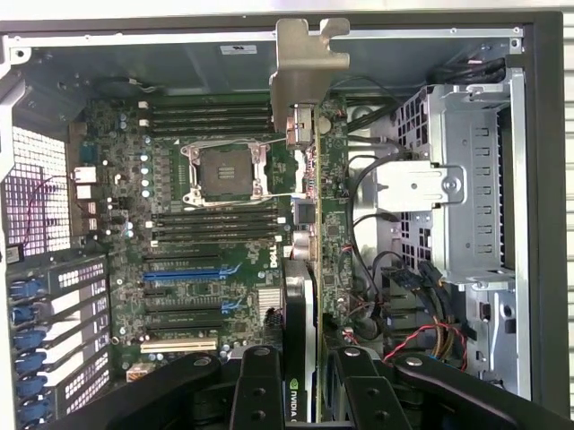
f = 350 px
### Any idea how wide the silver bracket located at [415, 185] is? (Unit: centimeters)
4.8 cm

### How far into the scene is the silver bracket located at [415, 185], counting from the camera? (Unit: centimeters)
33.8 cm

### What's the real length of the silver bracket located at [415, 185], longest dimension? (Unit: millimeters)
79 mm

